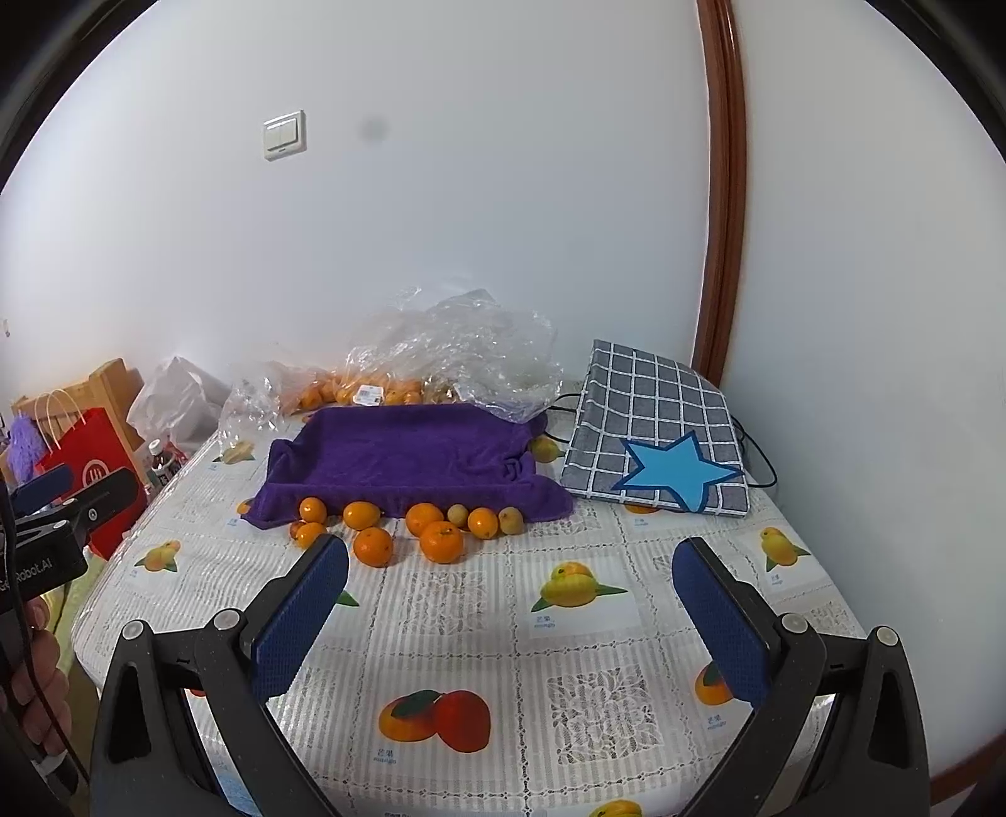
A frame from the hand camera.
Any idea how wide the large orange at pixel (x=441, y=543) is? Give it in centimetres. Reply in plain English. The physical width of the large orange at pixel (x=441, y=543) comes out to 4.2 cm.
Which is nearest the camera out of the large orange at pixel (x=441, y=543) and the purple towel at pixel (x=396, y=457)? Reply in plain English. The large orange at pixel (x=441, y=543) and the purple towel at pixel (x=396, y=457) differ in depth, and the closer of them is the large orange.
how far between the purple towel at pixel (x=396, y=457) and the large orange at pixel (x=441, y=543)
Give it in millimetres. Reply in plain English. A string stretched from the purple towel at pixel (x=396, y=457) to the large orange at pixel (x=441, y=543) would measure 198 mm.
